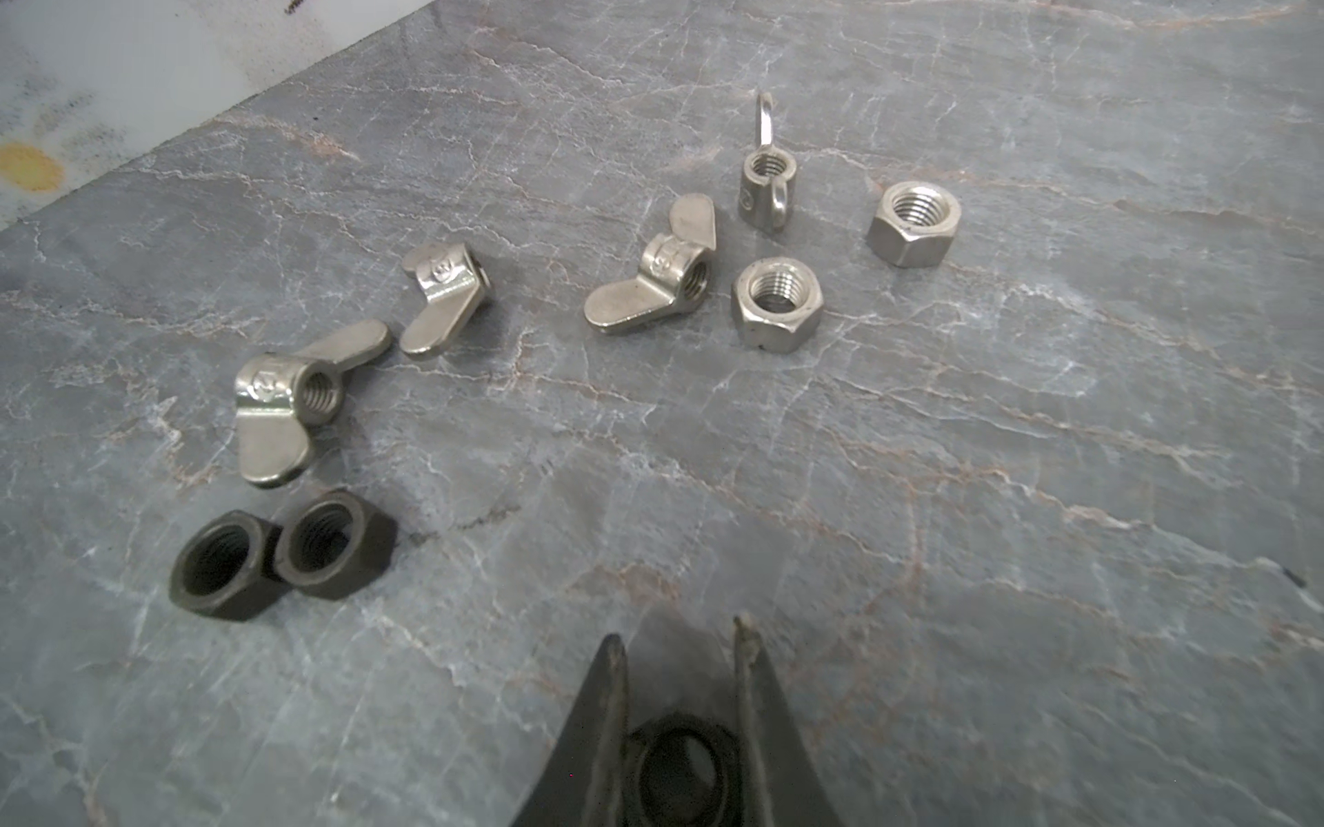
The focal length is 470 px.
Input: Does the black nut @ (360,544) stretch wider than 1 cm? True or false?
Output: true
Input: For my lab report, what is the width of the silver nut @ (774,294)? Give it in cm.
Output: 2.5 cm
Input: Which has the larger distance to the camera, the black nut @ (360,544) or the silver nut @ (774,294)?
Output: the silver nut
